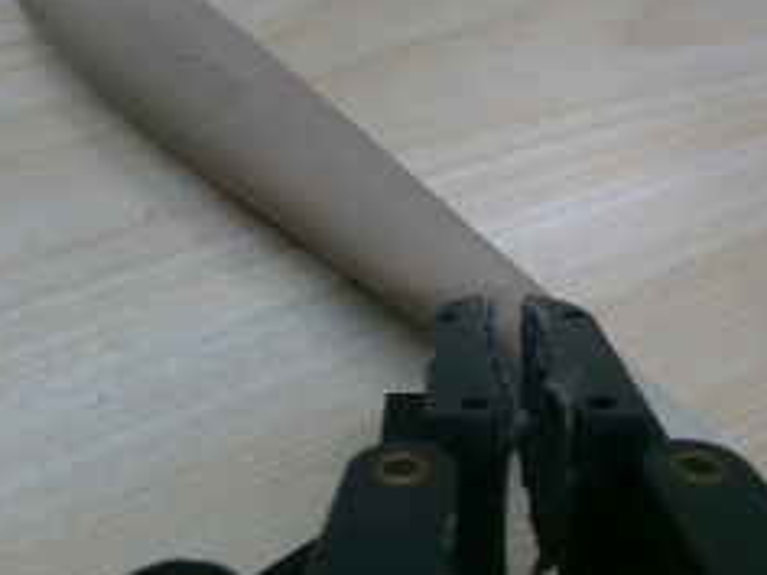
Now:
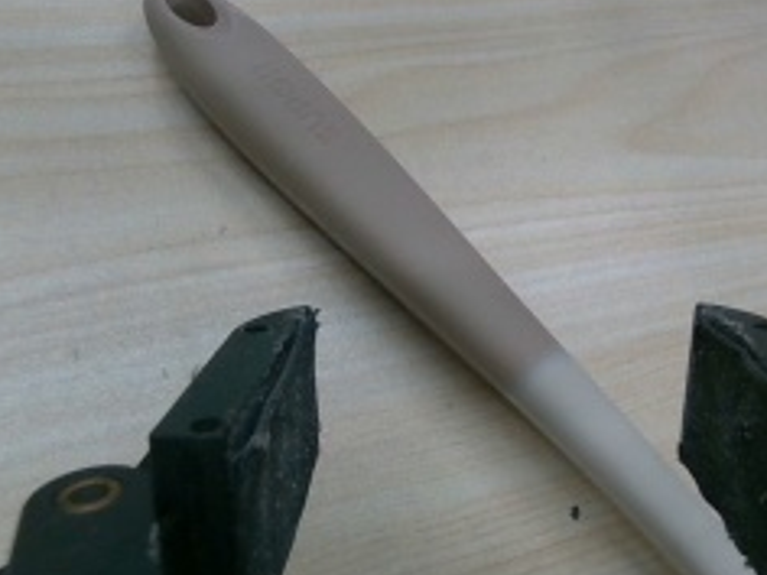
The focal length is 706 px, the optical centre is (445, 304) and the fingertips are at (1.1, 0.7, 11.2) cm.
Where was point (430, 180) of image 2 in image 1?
[392, 117]
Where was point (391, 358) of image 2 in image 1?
[364, 342]
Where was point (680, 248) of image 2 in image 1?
[704, 155]
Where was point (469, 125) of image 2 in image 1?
[433, 44]
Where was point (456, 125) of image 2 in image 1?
[417, 46]
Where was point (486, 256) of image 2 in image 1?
[469, 201]
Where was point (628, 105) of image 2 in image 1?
out of view
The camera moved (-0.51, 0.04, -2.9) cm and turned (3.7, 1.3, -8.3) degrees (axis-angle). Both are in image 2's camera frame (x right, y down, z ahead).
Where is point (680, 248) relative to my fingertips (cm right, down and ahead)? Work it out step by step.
Match in image 1: (704, 155)
Lens distortion: small
Without the rotation = (704, 155) rotated by (-3.7, -1.3, 8.3) degrees = (699, 240)
Disparity in x = 699 - 680 = 19 px
Pixels from centre = 699 - 445 = 254 px
Depth = (focal length × move right - pixels from centre × move ahead) / disparity = (706 × (-0.51) - 254 × (-2.9)) / 19 = (-360.06 - (-736.6)) / 19 = 376.54 / 19 = 19.8 cm
Right of the camera = (x - centre x) × depth / focal length = (680 - 445) × 19.8 / 706 = 6.6 cm
Down from the camera = (y - centre y) × depth / focal length = (248 - 304) × 19.8 / 706 = -1.6 cm
Offset = (right, down, depth) - fingertips = (6.6, -1.6, 19.8) - (1.1, 0.7, 11.2) = (5.5, -2.3, 8.6) cm
Between the fingers? no
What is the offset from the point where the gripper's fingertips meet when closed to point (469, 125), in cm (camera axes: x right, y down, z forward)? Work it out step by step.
Match in image 1: (433, 44)
Lens distortion: small
Without the rotation = (433, 44) rotated by (-3.7, -1.3, 8.3) degrees = (451, 94)
Disparity in y = 94 - 125 = -31 px
Pixels from centre = 94 - 304 = -210 px
Depth = (focal length × move down - pixels from centre × move ahead) / disparity = (706 × 0.04 - (-210) × (-2.9)) / (-31) = (28.24 - 609) / (-31) = -580.76 / (-31) = 18.7 cm
Right of the camera = (x - centre x) × depth / focal length = (469 - 445) × 18.7 / 706 = 0.6 cm
Down from the camera = (y - centre y) × depth / focal length = (125 - 304) × 18.7 / 706 = -4.7 cm
Offset = (right, down, depth) - fingertips = (0.6, -4.7, 18.7) - (1.1, 0.7, 11.2) = (-0.5, -5.4, 7.5) cm
Between the fingers? no
